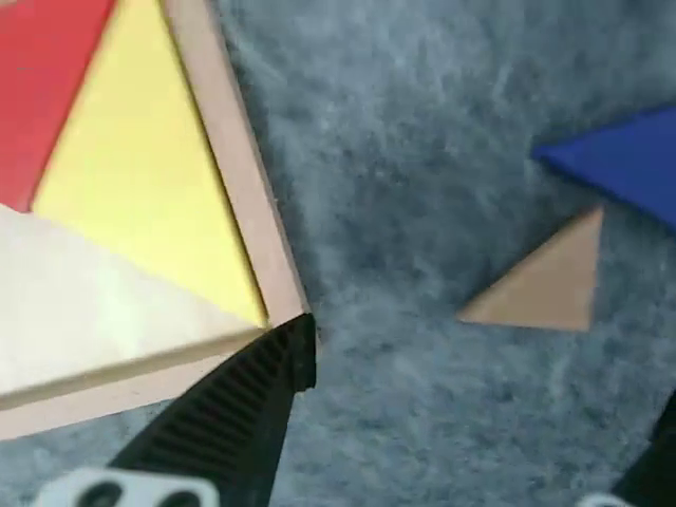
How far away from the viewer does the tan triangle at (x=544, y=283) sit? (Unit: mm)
Roughly 133 millimeters
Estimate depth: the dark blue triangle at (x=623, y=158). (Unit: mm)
Roughly 125 millimeters
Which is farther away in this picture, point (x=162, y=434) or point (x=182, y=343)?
Point (x=182, y=343)
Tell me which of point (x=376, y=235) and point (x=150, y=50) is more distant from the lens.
Point (x=376, y=235)
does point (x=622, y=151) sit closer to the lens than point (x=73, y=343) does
Yep
